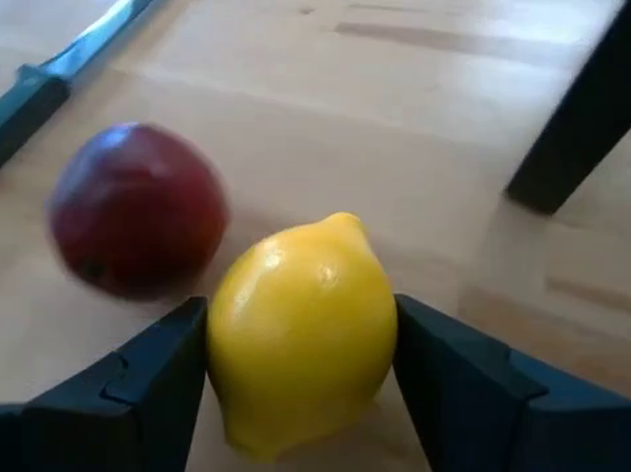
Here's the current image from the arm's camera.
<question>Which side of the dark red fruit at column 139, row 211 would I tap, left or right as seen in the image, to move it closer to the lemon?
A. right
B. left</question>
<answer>B. left</answer>
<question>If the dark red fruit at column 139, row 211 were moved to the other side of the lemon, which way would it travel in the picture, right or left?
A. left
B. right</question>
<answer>B. right</answer>
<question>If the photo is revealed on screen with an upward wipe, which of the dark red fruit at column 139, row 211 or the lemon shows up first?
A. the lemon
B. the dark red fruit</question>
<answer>A. the lemon</answer>
